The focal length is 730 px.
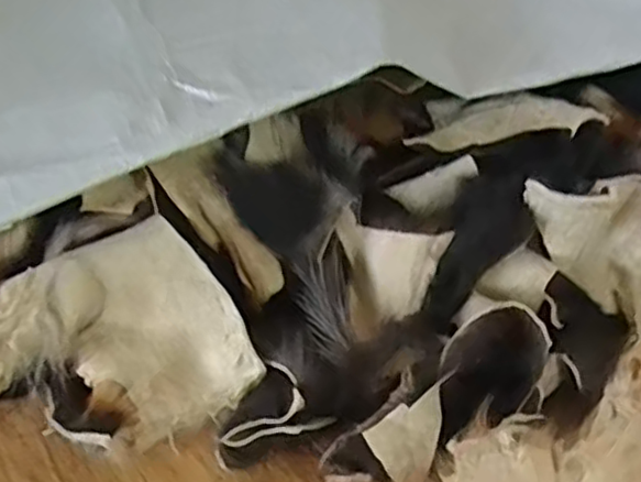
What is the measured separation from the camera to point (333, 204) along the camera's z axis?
0.438 metres

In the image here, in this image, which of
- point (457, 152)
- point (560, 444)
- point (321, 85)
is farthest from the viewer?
point (457, 152)

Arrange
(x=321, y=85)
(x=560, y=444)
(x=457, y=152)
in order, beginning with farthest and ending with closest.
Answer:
(x=457, y=152), (x=321, y=85), (x=560, y=444)

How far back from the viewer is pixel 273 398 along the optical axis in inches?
15.49

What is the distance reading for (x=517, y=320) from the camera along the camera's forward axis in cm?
38.5

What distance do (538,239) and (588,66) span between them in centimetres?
13.4

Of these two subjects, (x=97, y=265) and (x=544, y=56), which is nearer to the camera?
(x=97, y=265)

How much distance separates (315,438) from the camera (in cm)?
40.3

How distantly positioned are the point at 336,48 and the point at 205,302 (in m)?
0.167

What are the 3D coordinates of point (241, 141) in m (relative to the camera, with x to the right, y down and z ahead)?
(-0.049, -0.061, 0.451)

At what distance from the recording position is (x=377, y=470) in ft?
1.222

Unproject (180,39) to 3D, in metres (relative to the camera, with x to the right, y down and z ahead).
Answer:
(-0.090, -0.130, 0.472)

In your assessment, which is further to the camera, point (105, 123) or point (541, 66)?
point (541, 66)

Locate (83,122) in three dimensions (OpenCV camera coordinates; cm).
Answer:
(-13.9, -6.9, 42.7)

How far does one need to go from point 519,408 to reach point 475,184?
5.55 inches

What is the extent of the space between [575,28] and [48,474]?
442 millimetres

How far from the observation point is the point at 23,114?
44.3cm

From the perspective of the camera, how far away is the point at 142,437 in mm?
399

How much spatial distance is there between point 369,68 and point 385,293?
0.445 feet

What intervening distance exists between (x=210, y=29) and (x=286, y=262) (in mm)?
162

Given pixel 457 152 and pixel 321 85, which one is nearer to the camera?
pixel 321 85

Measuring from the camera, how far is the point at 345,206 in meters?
0.444

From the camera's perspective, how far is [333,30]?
17.60 inches
